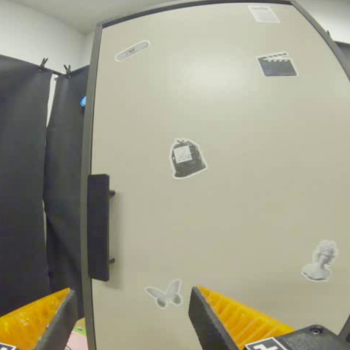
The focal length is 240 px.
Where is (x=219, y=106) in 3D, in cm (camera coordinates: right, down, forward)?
(5.5, -9.1, 26.4)

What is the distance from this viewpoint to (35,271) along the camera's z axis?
0.864 m

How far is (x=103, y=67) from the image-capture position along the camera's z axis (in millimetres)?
345

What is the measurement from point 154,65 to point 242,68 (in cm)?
12.6

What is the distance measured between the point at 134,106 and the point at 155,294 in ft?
0.937

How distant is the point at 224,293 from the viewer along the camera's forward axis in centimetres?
23.1

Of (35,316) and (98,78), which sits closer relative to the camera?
(35,316)

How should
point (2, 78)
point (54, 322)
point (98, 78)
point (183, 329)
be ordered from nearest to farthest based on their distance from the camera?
point (54, 322) < point (183, 329) < point (98, 78) < point (2, 78)

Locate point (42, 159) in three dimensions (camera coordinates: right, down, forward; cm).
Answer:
(-66.1, -10.6, 103.6)

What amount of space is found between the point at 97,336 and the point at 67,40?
248.2 centimetres

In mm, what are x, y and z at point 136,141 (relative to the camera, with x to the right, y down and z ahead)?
(-48, -49, 296)

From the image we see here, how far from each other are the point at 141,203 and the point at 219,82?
19.8 cm

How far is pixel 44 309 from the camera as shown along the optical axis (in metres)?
0.091

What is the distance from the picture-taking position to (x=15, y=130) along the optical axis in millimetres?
922

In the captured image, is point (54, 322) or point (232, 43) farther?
point (232, 43)

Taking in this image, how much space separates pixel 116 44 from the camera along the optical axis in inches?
13.50

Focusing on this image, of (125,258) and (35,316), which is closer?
(35,316)

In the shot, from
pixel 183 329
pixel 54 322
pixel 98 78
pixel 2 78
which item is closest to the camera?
pixel 54 322

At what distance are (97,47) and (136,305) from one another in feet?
1.618

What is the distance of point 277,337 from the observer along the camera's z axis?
0.068m

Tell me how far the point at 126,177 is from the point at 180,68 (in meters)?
0.184

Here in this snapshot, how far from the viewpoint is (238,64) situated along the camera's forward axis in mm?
263

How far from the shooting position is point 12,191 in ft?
2.764
